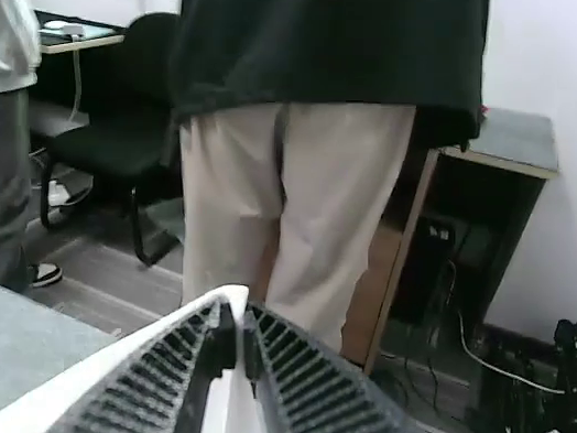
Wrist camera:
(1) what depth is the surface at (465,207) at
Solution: ~1.35 m
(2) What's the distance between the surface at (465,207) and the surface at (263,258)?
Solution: ~0.79 m
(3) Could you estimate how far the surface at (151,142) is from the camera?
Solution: ~1.51 m
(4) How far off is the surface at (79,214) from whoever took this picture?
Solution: ~1.76 m
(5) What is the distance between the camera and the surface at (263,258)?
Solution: ~0.75 m
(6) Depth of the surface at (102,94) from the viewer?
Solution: ~1.71 m
